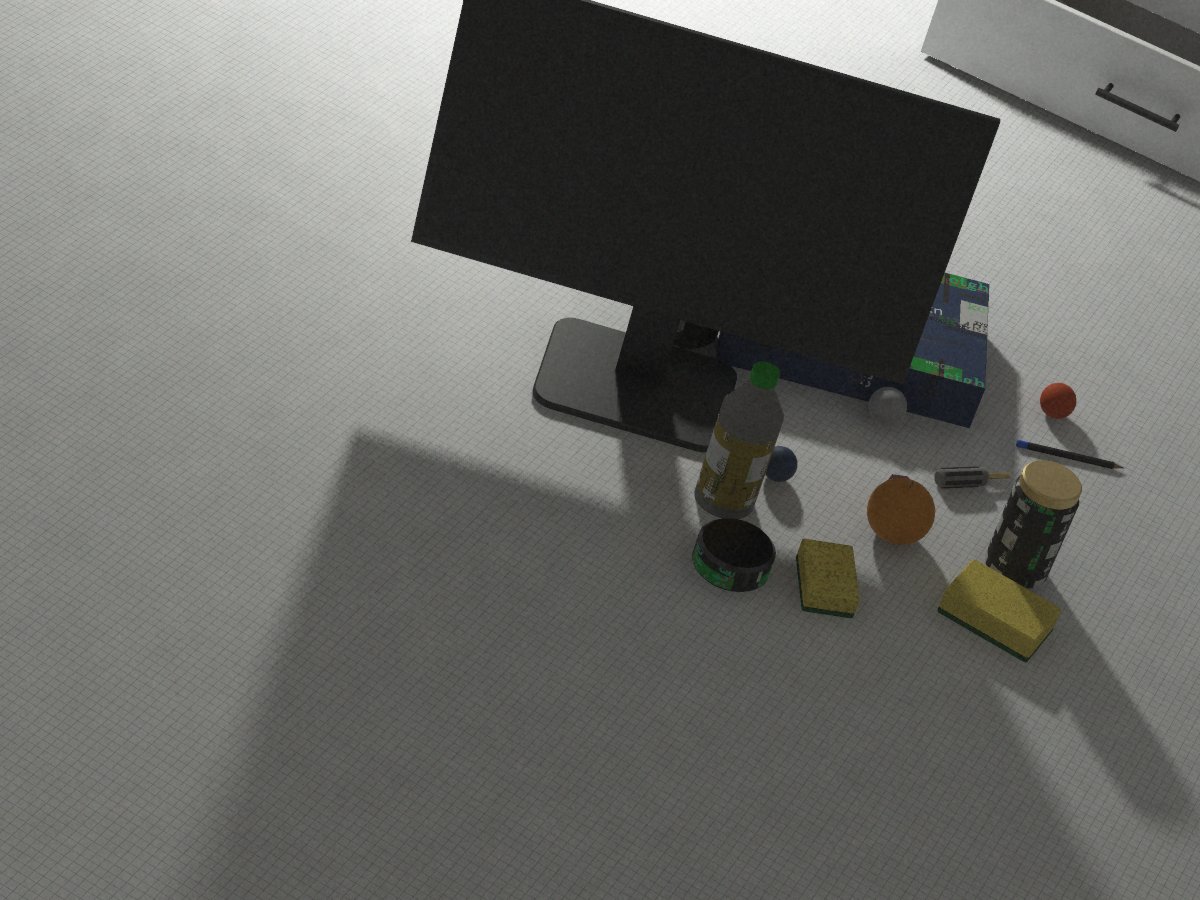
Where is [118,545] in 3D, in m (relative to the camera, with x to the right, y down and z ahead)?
(-0.481, 0.095, 2.757)

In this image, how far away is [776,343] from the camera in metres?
3.065

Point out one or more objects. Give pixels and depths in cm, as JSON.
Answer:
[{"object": "ball", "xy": [1058, 400], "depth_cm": 324.4}]

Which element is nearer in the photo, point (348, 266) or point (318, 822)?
point (318, 822)

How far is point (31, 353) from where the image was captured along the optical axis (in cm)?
295.4

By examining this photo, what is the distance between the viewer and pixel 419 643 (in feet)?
9.005

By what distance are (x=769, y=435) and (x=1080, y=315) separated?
0.690 metres

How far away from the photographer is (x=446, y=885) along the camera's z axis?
8.240ft

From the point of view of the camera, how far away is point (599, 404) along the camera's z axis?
3.086m

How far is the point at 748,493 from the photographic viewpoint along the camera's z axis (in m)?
2.979

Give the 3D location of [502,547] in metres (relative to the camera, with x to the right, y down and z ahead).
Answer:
(-0.102, 0.102, 2.882)

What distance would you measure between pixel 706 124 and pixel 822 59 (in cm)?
92.7

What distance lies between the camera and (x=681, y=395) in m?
3.131

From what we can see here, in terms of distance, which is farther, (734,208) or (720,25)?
(720,25)

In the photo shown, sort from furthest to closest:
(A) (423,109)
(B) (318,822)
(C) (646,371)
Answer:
1. (A) (423,109)
2. (C) (646,371)
3. (B) (318,822)

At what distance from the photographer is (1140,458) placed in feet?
10.662

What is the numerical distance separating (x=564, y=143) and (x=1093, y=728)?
2.732 ft

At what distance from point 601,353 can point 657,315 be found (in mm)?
106
